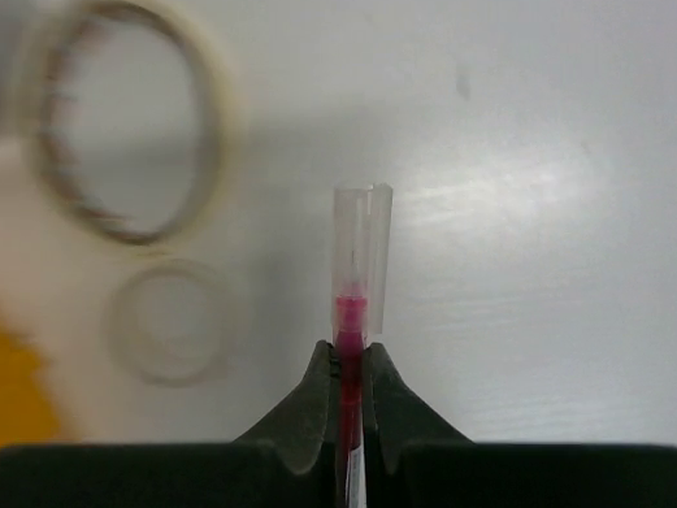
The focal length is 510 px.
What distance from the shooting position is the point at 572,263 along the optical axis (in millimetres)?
212

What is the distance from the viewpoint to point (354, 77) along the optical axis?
8.17 inches

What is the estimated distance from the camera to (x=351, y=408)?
4.76 inches

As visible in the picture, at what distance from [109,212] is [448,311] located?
14.9 centimetres

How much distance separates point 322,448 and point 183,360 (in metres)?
0.166

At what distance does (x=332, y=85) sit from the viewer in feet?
0.683

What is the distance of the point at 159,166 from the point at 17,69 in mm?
68

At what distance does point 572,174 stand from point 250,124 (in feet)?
0.440

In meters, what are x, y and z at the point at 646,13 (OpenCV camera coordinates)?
(0.122, -0.095, 0.200)

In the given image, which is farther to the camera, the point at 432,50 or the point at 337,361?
the point at 432,50

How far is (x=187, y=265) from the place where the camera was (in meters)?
0.219

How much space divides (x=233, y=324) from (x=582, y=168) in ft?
0.528

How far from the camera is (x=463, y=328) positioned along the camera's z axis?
0.714ft

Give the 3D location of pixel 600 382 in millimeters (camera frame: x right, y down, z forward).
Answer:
(116, 57, 218)

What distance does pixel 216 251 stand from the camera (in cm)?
21.8

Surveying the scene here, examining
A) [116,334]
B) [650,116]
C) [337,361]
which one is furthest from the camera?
[116,334]

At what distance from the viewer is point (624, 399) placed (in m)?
0.218

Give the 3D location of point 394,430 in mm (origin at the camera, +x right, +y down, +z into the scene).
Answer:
(9, 29, 82)

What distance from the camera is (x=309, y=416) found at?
0.090 meters

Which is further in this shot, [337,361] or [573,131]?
[573,131]

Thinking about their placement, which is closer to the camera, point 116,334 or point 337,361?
point 337,361

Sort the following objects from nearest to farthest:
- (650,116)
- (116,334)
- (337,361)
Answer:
1. (337,361)
2. (650,116)
3. (116,334)

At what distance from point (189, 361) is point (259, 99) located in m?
0.116
